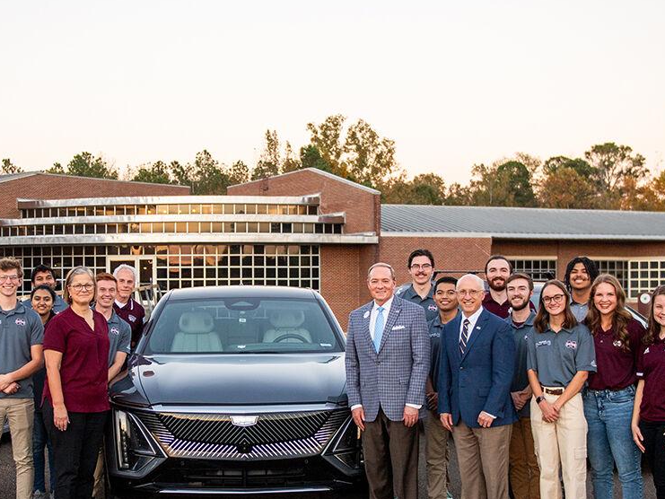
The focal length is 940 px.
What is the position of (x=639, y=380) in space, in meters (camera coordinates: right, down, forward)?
(1.95, 0.84, 6.10)

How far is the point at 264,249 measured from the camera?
129 feet

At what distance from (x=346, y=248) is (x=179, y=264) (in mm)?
7157

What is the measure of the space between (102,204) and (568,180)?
47.5 metres

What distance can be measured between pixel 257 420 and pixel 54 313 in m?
2.13

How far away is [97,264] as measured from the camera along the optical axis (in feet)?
132

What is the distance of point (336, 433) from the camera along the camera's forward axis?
6424 mm

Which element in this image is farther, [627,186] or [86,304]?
[627,186]

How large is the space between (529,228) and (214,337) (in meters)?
37.8

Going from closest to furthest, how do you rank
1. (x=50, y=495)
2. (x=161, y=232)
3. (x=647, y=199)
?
(x=50, y=495), (x=161, y=232), (x=647, y=199)

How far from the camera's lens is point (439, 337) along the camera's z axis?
704cm

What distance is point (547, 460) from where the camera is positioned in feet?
20.7

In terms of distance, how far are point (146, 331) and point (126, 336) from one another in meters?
0.58

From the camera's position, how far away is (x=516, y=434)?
6.91 meters

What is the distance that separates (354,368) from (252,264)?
108 ft

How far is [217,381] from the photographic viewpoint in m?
6.62

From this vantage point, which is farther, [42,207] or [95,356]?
[42,207]

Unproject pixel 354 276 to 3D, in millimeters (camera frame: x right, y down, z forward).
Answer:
(901, 1189, 40339)

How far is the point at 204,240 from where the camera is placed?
1525 inches

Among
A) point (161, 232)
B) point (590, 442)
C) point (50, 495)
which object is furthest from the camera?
point (161, 232)

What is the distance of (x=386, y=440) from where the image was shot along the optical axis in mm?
6559

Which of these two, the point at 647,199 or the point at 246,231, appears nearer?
the point at 246,231

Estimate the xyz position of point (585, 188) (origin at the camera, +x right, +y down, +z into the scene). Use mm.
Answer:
(20663, -4873, 79116)
